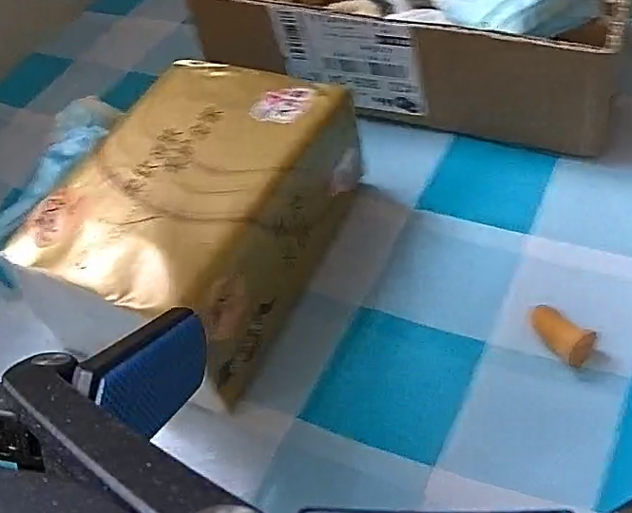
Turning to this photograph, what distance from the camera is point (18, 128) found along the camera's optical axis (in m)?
0.428

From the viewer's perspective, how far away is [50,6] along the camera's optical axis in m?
0.498

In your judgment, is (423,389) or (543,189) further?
(543,189)

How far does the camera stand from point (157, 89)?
313 millimetres

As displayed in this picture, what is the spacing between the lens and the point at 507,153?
33.5 cm

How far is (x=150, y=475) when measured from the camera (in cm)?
7.2

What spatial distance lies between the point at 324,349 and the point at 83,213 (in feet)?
0.356

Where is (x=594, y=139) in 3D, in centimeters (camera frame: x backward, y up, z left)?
(-30.9, 5.4, -12.9)

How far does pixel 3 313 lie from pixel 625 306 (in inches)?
11.20

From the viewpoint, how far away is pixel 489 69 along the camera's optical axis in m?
0.305

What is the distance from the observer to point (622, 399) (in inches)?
9.47

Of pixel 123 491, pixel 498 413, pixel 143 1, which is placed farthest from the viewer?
pixel 143 1

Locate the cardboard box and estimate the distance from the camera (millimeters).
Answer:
(461, 85), 320 millimeters

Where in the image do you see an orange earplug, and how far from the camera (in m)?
[563, 336], 0.251 m

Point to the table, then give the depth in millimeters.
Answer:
(489, 170), 329 millimeters

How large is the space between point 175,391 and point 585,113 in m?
0.241

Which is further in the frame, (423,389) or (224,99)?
(224,99)

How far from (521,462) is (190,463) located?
0.396 ft

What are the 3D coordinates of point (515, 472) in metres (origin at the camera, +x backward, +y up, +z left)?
(-0.232, -0.077, -0.067)

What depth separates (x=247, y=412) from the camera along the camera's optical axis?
0.882 feet
